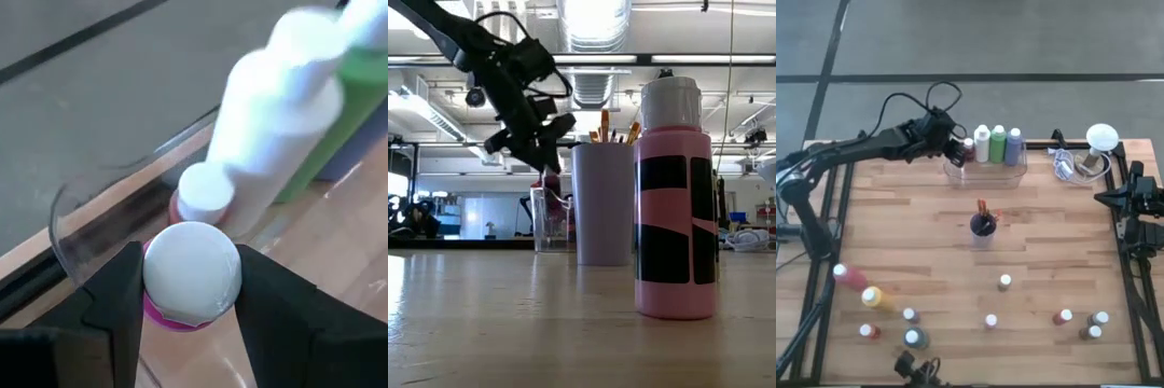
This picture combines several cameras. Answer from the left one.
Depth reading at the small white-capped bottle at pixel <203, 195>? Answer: 16.8 centimeters
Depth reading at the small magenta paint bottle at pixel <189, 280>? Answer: 9.1 centimeters
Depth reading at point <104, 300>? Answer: 6.7 centimeters
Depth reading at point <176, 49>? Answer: 150.6 centimeters
